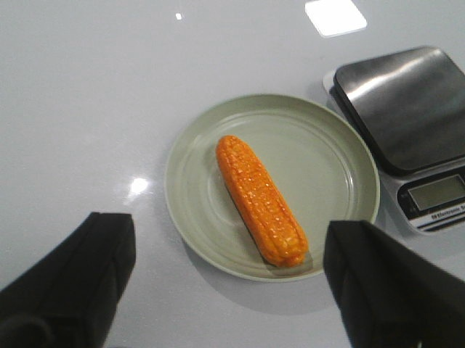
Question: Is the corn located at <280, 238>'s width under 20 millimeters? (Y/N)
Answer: N.

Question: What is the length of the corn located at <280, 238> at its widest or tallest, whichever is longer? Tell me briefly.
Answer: Somewhere around 132 millimeters.

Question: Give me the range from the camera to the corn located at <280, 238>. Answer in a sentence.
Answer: I'd estimate 281 millimeters.

